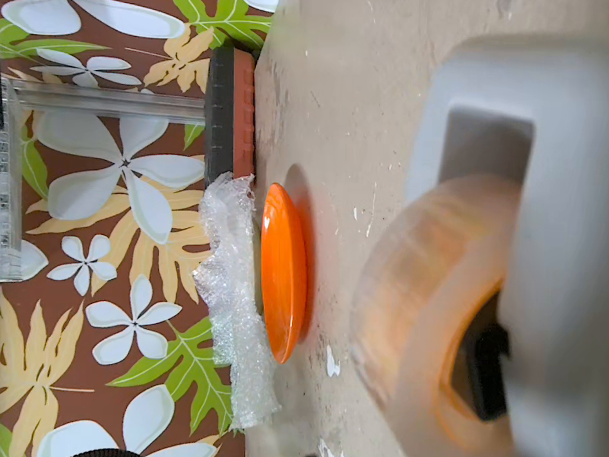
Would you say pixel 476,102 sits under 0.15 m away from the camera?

yes

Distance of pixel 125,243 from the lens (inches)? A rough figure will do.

34

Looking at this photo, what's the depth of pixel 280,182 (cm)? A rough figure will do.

47

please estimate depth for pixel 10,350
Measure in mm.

816

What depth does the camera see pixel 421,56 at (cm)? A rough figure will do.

18

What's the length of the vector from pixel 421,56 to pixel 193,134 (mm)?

789

